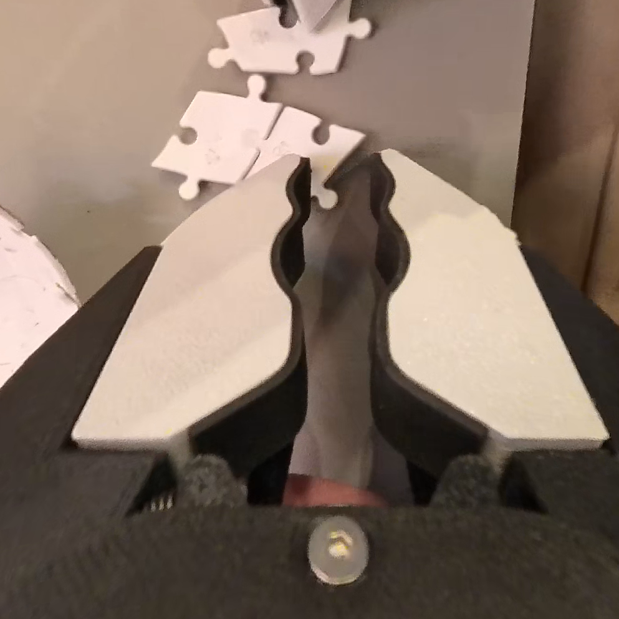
Depth estimate for point (53, 433), please. [cm] Tell me briefly.
7.0 centimeters, roughly.
Depth estimate for point (366, 282), please. [cm] Tell me briefly.
14.5 centimeters, roughly.
Depth estimate for point (201, 455), please. [cm] Tell me briefly.
7.0 centimeters, roughly.
Depth estimate for point (276, 117), please. [cm] Tell me briefly.
14.0 centimeters, roughly.
Depth estimate for point (467, 326), please. [cm] Tell me briefly.
7.8 centimeters, roughly.
Depth estimate for point (531, 372), please. [cm] Tell me briefly.
7.2 centimeters, roughly.
Work out how far point (124, 72) is from the camera's viewpoint. [cm] Tell me briefly.
I'd estimate 14.8 centimeters.
Roughly how far is point (467, 326) from point (124, 72) in the actual scene (cm)? Tell me briefly.
Estimated: 13.3 centimeters.
